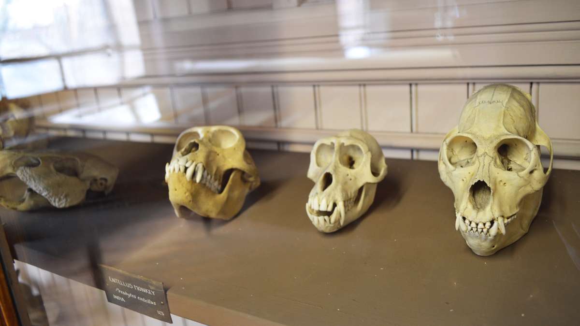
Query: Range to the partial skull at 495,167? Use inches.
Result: roughly 19.4 inches
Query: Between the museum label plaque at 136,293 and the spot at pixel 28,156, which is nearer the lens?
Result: the museum label plaque at 136,293
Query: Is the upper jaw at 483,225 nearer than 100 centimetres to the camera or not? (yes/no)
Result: yes
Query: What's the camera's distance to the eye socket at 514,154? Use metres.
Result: roughly 0.517 metres
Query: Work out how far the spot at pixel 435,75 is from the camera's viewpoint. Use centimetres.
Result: roughly 68.4 centimetres
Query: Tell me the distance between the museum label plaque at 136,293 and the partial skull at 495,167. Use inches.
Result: roughly 11.1 inches
